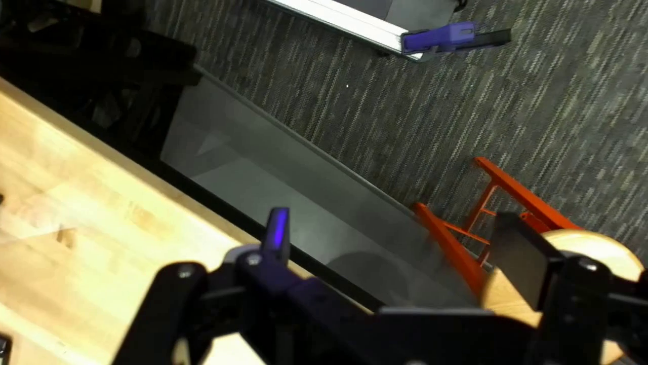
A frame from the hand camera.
In this image, the depth of the spot at pixel (575,170) is roughly 4 ft.
The spot at pixel (202,63) lies at roughly 5 ft from the camera.
The spot at pixel (313,219) lies at roughly 5 ft from the camera.
